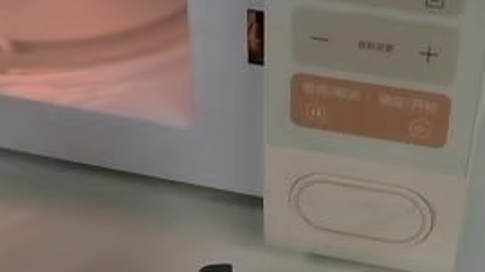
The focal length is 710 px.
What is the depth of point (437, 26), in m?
0.240
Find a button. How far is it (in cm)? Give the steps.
Pixel: (363, 211)
Opposite edges: (291, 197), (431, 222)
Span in the image = √((431 - 291)² + (222 - 197)²) = 142 px
Real span ≈ 5.7 cm
Depth = focal length × real span / span in the image = 710 × 5.7 / 142 = 28.5 cm
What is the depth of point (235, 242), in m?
0.318
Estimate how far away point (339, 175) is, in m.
0.276
